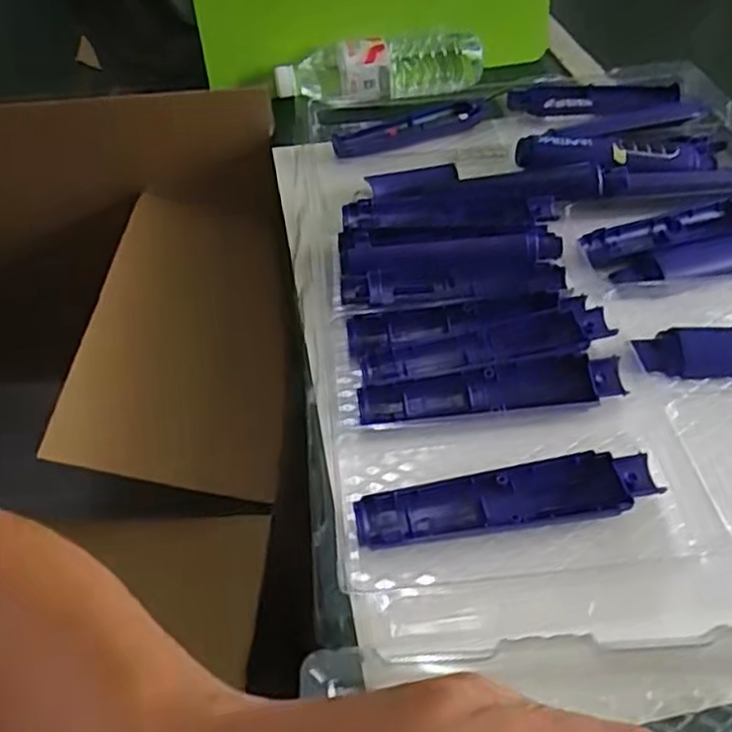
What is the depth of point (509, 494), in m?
0.40
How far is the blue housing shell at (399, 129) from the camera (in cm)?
74.3
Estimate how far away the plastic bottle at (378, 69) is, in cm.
81.0
